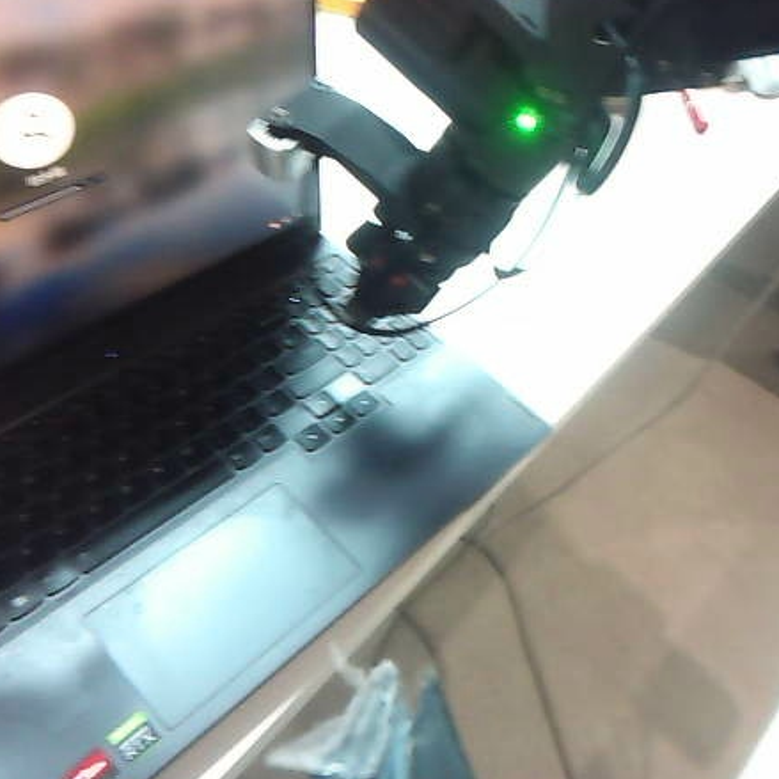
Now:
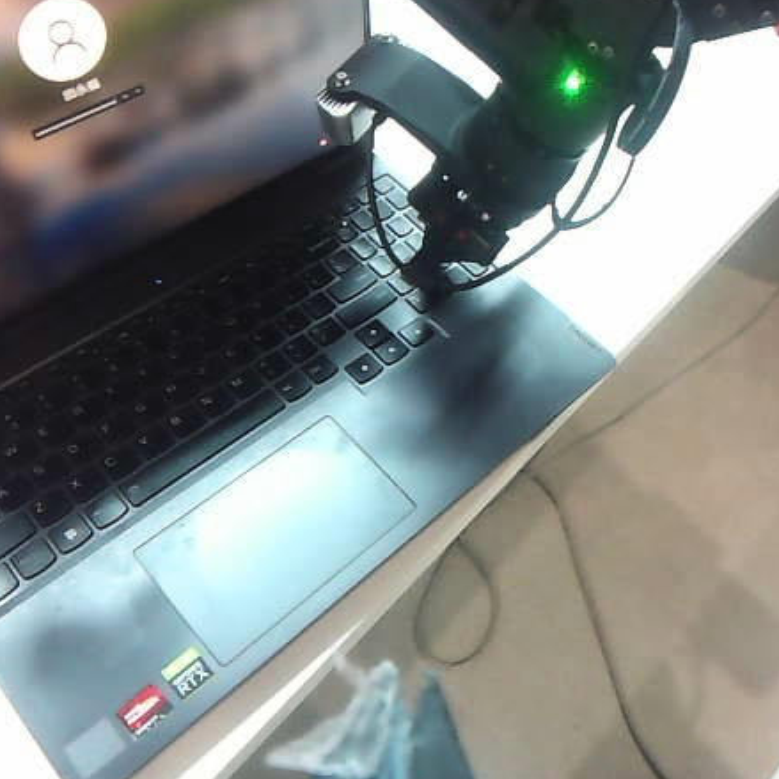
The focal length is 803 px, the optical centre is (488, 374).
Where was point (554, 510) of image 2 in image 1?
[500, 580]
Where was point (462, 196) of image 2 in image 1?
moved
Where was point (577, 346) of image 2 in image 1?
[517, 417]
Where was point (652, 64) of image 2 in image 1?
moved
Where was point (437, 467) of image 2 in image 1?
[381, 535]
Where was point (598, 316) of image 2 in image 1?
[535, 387]
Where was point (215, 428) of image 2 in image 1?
[165, 496]
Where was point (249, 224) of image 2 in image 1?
[202, 301]
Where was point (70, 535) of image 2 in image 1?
[19, 602]
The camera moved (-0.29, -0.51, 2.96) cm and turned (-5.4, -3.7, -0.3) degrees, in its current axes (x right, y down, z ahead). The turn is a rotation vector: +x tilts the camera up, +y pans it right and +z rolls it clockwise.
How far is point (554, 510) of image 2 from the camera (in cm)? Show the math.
Match in image 1: (500, 580)
Lens distortion: small
Corrected for the turn = (500, 580) rotated by (5.4, 3.7, 0.3) degrees = (550, 502)
Parallax in y = 502 - 510 = -8 px, too small to triangulate
Estimated depth ~ 127.5 cm
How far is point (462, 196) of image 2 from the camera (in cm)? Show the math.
Match in image 1: it moved, so can't triangulate
Estimated depth ~ 42.4 cm
